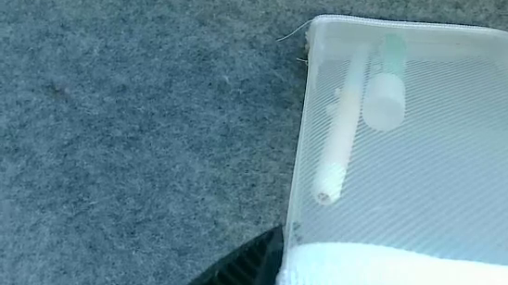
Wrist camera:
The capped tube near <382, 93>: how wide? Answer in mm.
22

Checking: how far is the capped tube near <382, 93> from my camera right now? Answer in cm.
26.1

